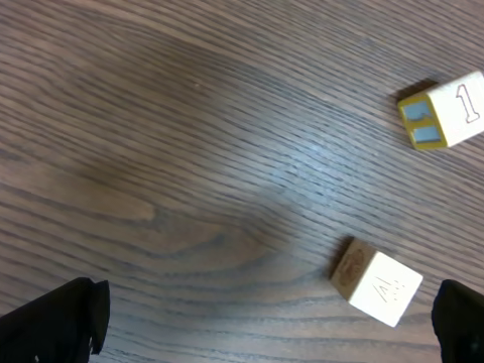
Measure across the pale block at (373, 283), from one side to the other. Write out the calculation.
Physical size ≈ 2.9 cm
Edge pixels: (359, 308), (388, 257)
Apparent size = sqrt((388 - 359)^2 + (308 - 257)^2) = 59 px
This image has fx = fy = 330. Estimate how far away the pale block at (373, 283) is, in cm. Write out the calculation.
Distance = focal length * physical size / apparent size = 330 * 2.9 / 59 = 16.2 cm
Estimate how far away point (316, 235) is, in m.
0.19
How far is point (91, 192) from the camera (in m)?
0.17
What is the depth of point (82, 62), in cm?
16.8
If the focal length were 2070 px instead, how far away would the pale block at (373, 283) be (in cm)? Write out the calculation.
Distance = focal length * physical size / apparent size = 2070 * 2.9 / 59 = 101.7 cm
